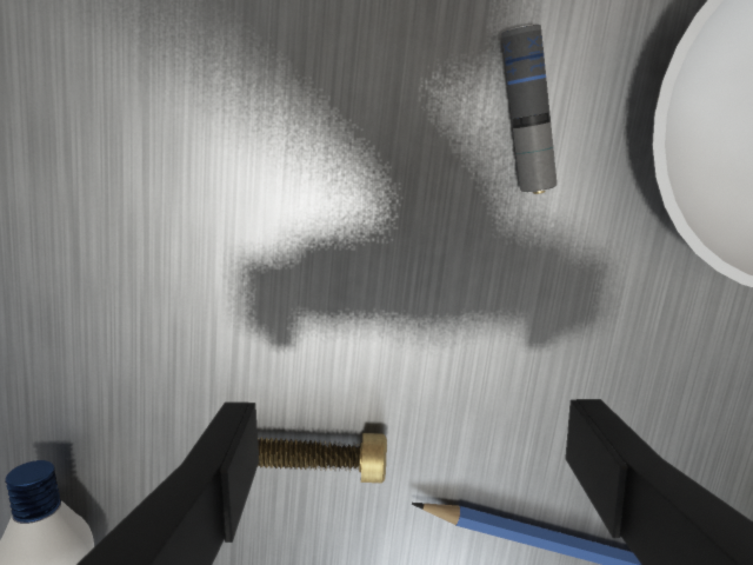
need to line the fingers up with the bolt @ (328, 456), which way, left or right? The bolt @ (328, 456)? left.
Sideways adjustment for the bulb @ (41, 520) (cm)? Looks like 11.3cm left.
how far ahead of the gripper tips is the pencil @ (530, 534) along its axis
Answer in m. That'd be 0.049m.
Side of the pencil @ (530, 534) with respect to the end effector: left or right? Going by the photo, right.
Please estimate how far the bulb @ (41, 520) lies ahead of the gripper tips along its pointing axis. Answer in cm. Close to 3.8cm.
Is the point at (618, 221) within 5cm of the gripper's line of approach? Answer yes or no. No.
